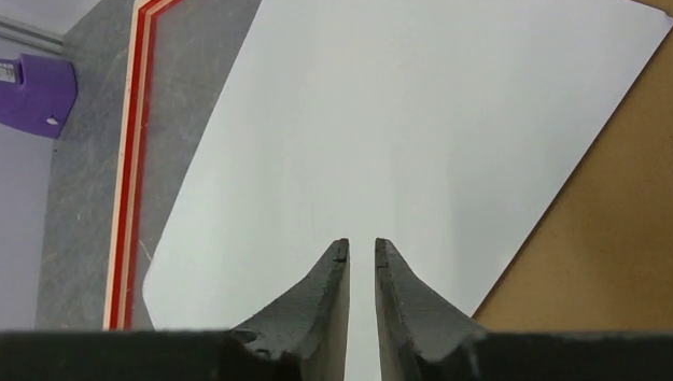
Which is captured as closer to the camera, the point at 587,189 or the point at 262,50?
the point at 587,189

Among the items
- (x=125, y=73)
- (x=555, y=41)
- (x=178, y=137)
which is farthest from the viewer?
(x=125, y=73)

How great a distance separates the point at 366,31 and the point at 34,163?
0.753 m

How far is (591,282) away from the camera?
18.8cm

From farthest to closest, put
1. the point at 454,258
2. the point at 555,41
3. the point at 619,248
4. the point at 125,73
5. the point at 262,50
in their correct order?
the point at 125,73
the point at 262,50
the point at 454,258
the point at 555,41
the point at 619,248

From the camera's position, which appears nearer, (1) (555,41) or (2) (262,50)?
(1) (555,41)

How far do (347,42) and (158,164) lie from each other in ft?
0.983

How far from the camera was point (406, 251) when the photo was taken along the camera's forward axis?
25.6 cm

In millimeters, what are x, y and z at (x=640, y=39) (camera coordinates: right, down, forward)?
(123, -61, 180)

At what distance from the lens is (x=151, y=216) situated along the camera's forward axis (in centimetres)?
51.7

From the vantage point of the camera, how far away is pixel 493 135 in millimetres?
224

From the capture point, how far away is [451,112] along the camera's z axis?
9.59 inches

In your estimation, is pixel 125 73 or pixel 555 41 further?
pixel 125 73

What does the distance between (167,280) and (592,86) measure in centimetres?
40.4

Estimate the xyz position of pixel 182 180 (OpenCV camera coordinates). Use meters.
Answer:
(-0.153, -0.010, 0.477)

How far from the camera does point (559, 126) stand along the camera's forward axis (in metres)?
0.202

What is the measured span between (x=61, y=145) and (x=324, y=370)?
82.2 cm

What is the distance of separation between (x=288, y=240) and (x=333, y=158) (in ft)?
0.232

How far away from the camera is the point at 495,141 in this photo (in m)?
0.223

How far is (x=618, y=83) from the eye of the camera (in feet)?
0.609

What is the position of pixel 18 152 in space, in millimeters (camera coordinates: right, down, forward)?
(-532, -64, 811)

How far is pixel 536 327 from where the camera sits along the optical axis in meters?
0.203

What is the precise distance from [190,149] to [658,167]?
407 mm
